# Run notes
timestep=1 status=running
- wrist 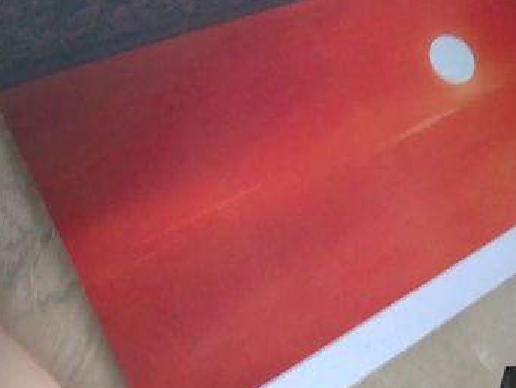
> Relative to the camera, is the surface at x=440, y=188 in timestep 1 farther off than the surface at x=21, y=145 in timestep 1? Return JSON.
{"value": true}
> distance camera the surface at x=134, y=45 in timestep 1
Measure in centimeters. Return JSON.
{"value_cm": 22.4}
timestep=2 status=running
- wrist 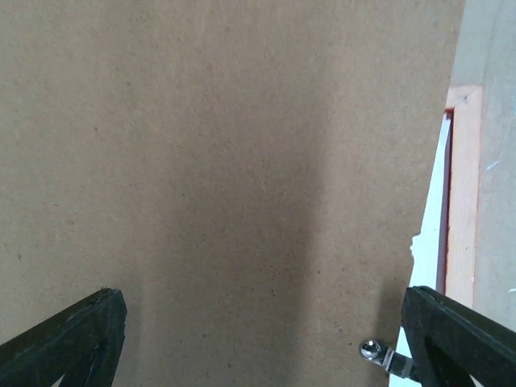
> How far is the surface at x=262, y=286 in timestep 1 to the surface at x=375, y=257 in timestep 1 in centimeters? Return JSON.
{"value_cm": 5.1}
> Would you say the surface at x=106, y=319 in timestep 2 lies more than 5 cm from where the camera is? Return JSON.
{"value": true}
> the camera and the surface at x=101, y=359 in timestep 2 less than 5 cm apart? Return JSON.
{"value": false}
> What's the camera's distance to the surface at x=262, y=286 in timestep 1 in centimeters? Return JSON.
{"value_cm": 21.4}
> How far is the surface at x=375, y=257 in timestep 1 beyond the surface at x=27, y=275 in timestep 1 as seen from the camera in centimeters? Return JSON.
{"value_cm": 4.7}
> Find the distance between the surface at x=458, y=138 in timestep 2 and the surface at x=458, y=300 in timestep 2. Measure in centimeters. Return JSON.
{"value_cm": 11.3}
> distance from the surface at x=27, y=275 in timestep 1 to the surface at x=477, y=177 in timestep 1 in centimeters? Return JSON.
{"value_cm": 19.6}
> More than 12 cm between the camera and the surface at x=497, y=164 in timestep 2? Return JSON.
{"value": true}
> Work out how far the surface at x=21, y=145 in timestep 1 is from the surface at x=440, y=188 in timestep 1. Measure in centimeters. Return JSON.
{"value_cm": 17.3}
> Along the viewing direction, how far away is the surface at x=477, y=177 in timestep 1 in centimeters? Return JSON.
{"value_cm": 26.9}
